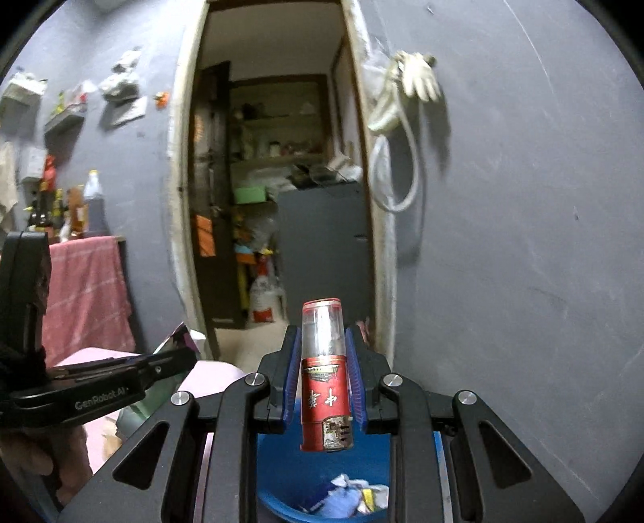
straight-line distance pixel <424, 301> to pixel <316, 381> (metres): 0.801
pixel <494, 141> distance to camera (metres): 0.383
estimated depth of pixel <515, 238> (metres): 0.384
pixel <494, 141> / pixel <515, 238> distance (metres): 0.214
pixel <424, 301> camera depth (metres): 0.809
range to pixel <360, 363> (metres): 0.089
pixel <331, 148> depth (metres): 1.873
